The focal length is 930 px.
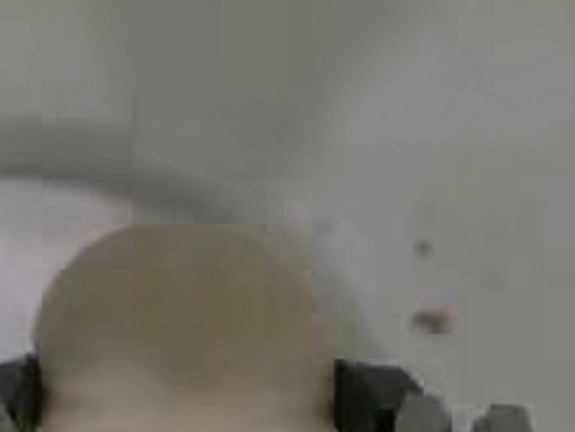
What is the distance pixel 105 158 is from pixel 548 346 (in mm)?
197

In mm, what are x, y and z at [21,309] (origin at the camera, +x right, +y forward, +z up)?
(-94, 320, -33)

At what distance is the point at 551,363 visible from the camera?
0.403m

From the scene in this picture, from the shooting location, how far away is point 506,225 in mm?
399

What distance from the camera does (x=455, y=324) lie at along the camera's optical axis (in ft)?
1.280

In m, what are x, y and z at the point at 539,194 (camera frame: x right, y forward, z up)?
(0.102, 0.405, 0.009)

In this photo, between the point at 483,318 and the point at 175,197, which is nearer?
the point at 175,197

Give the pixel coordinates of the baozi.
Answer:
(183, 338)

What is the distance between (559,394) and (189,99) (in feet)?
0.633

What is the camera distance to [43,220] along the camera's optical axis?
0.313 meters

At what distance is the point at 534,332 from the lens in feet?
1.315

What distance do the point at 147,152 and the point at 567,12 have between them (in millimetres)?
192

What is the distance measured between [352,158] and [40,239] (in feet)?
0.430

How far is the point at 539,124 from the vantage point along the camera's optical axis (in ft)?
1.333

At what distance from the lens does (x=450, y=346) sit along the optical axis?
15.31 inches

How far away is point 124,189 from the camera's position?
1.143 ft
